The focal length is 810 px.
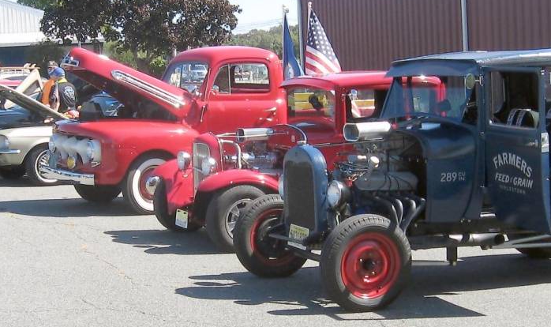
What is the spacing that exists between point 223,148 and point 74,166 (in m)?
2.77

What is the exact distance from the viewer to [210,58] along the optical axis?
10.8m

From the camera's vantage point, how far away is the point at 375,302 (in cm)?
581

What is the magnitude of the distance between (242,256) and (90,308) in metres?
1.37

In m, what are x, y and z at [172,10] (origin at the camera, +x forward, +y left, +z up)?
(27.59, 3.53, 5.24)

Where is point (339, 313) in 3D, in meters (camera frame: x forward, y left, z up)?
(5.85, -0.46, -1.09)

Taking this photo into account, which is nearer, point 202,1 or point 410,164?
point 410,164

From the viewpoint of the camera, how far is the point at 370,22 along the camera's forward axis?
76.4 feet

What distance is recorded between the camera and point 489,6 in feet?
61.8

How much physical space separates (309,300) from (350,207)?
79cm

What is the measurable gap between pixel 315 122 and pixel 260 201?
252 centimetres

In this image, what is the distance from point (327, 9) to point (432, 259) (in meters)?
18.1

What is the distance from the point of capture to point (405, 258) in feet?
19.1

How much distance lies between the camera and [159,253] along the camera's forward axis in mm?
8209

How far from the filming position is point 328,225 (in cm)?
612

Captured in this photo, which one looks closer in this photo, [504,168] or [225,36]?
[504,168]

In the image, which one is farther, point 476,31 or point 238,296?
point 476,31

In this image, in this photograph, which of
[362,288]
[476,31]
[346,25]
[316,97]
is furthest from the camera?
[346,25]

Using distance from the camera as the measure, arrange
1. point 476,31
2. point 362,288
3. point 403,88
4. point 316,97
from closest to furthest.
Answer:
point 362,288
point 403,88
point 316,97
point 476,31

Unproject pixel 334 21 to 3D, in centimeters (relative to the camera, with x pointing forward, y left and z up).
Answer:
(2459, -180, 433)

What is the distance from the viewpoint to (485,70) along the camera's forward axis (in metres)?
6.28

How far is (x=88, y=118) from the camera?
1110 centimetres

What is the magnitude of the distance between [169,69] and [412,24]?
1153 centimetres
